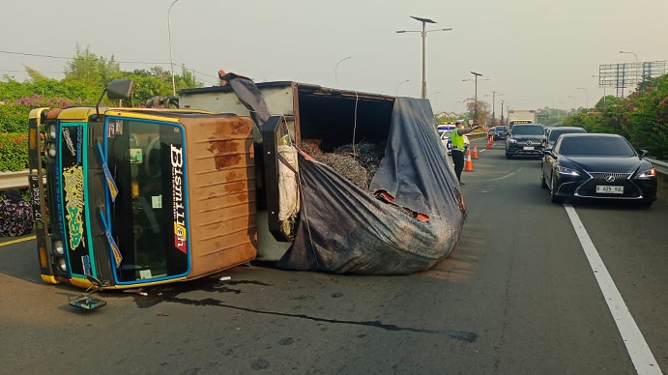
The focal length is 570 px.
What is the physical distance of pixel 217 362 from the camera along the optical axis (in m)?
3.96

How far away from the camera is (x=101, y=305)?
4.97m

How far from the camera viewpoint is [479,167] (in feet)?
70.3

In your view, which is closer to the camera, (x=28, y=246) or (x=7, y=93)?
(x=28, y=246)

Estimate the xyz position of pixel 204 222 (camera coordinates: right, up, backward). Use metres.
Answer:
(-1.23, -0.34, -5.42)

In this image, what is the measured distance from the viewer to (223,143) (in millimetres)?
5649

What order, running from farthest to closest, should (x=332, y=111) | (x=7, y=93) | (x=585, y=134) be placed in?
1. (x=7, y=93)
2. (x=585, y=134)
3. (x=332, y=111)

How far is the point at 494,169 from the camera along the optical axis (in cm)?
2044

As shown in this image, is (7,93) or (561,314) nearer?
(561,314)

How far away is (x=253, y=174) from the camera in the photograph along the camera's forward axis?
6.13 meters

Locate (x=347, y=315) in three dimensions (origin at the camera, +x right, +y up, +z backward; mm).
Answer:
(118, -1111, -4917)

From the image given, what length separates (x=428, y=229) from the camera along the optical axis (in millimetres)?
6119

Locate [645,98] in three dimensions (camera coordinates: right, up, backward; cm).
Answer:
(1134, 326, -2029)

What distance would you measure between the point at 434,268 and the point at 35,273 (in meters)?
4.45

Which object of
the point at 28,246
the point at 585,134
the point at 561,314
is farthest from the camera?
the point at 585,134

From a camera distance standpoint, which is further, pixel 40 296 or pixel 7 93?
pixel 7 93

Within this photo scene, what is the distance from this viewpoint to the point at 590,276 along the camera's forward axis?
6037mm

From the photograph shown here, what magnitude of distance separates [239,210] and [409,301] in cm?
197

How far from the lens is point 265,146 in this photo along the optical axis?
562cm

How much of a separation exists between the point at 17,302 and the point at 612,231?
25.8ft

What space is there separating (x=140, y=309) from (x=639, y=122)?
1829cm

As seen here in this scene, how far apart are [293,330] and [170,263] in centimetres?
145

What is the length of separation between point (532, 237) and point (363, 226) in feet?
11.1
